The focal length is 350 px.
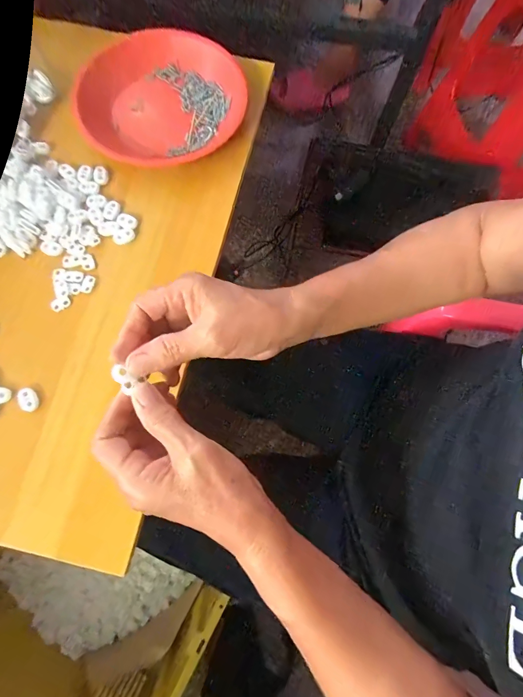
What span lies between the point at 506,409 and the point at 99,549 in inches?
13.32

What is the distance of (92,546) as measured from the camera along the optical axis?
0.305m

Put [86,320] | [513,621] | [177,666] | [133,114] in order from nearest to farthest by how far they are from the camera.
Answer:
[513,621] → [86,320] → [133,114] → [177,666]

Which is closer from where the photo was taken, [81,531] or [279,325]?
[279,325]

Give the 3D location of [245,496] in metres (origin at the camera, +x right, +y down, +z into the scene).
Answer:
(-0.010, 0.098, 0.230)

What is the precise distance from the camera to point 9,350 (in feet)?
1.124

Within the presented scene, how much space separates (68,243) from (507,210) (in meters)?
0.420

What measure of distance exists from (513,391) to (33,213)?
461 millimetres

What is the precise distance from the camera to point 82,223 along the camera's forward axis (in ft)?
1.238

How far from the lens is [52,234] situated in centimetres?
37.2

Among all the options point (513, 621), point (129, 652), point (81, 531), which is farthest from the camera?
point (129, 652)

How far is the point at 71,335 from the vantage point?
14.05 inches

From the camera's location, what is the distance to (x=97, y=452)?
0.227m

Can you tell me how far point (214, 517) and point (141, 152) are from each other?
0.402 meters

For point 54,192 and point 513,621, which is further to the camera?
point 54,192

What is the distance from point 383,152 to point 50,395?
0.643 meters

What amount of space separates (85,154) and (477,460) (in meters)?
0.482

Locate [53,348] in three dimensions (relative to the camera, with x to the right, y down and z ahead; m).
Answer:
(-0.209, 0.000, 0.351)

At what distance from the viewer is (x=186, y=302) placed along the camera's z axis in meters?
0.251

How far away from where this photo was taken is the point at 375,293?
0.305 m

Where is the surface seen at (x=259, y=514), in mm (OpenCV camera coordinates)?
(-1, 109, 228)

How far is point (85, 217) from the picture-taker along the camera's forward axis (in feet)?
1.244
